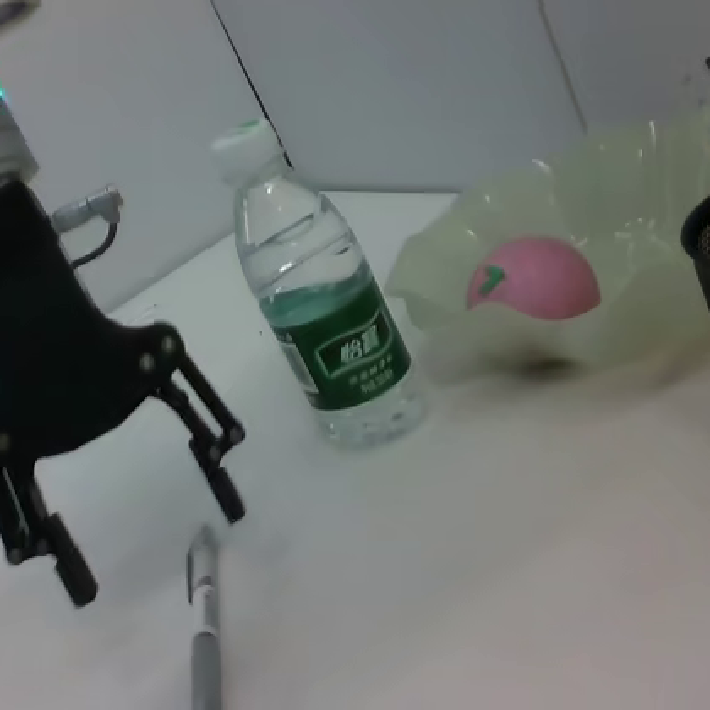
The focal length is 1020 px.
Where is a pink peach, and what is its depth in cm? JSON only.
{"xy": [535, 278], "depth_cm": 50.9}
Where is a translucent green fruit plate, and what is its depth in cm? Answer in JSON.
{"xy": [631, 202], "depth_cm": 60.4}
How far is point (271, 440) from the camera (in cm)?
60.0
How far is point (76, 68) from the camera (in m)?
0.93
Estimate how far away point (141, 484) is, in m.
0.63
